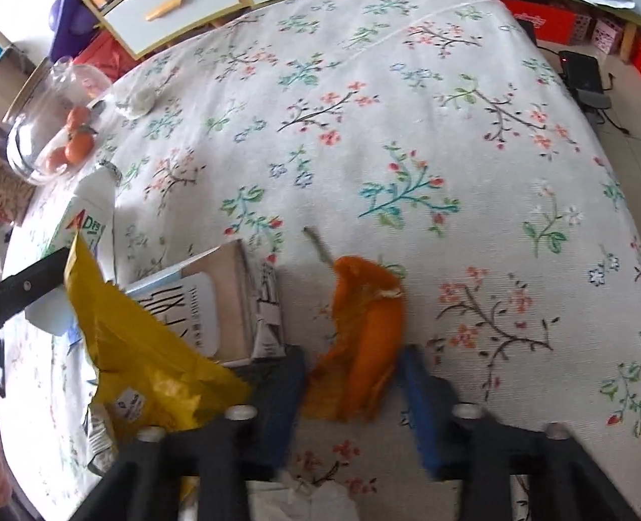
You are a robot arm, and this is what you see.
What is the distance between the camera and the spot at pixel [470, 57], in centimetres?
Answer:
15.9
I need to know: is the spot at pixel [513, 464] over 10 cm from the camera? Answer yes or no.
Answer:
No
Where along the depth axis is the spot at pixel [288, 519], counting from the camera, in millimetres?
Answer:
73
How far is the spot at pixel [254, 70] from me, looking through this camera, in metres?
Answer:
0.211
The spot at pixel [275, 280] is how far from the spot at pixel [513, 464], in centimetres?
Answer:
12.1
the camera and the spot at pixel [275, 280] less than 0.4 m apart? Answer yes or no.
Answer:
Yes
